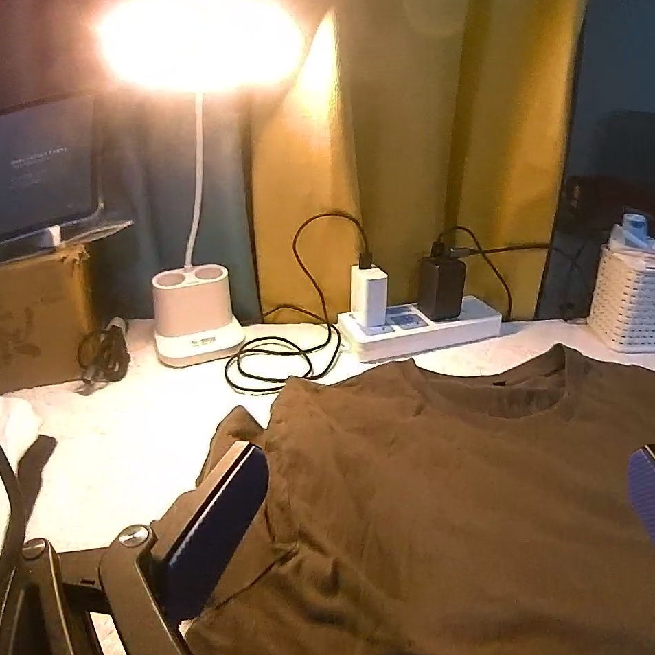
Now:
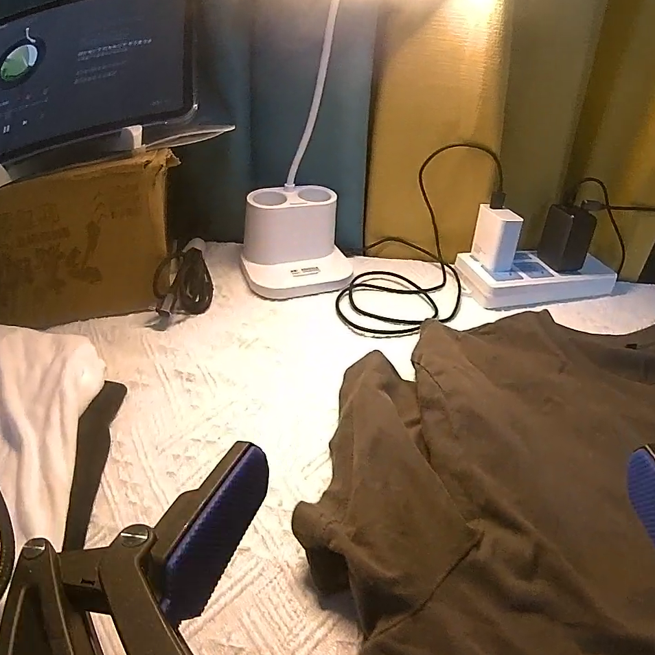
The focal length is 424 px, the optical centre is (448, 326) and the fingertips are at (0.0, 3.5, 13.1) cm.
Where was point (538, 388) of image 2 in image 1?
[386, 430]
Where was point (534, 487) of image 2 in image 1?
[360, 516]
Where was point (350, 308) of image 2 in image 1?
[237, 371]
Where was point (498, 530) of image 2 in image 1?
[308, 551]
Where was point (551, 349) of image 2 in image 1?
[409, 393]
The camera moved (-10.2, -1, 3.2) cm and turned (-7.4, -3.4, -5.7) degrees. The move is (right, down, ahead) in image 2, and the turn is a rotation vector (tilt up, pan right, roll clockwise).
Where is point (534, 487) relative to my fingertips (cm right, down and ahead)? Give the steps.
In image 1: (360, 516)
Lens distortion: too large to triangulate
Estimated depth ≈ 21.9 cm
Right of the camera ≈ 4.8 cm
Down from the camera ≈ 8.9 cm
From the fingertips = (right, down, depth) - fingertips = (4.8, 8.9, 21.9) - (0.0, 3.5, 13.1) = (4.8, 5.4, 8.8) cm
Between the fingers? no
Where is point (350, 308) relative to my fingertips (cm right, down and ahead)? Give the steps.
In image 1: (237, 371)
Lens distortion: too large to triangulate
Estimated depth ≈ 36.1 cm
Right of the camera ≈ -8.5 cm
Down from the camera ≈ -1.6 cm
From the fingertips = (right, down, depth) - fingertips = (-8.5, -1.6, 36.1) - (0.0, 3.5, 13.1) = (-8.5, -5.1, 23.0) cm
Between the fingers? no
